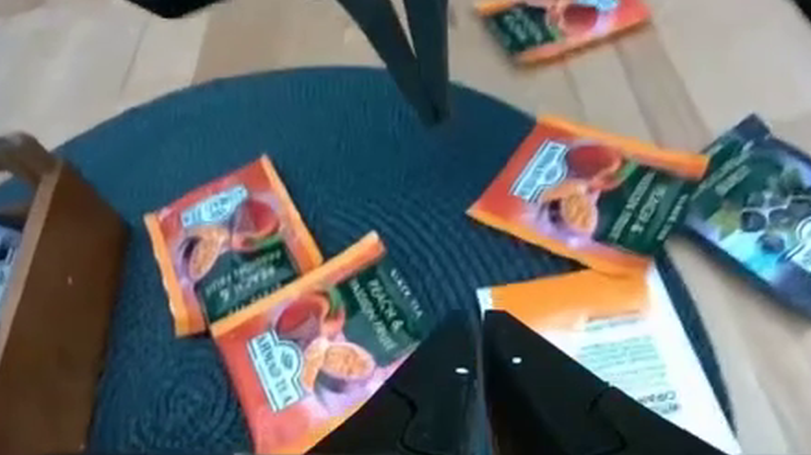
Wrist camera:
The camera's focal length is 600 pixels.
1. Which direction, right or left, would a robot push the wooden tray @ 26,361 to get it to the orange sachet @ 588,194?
Right
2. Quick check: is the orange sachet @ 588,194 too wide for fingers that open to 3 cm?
Yes
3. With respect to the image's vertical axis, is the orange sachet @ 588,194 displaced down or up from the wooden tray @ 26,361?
Up
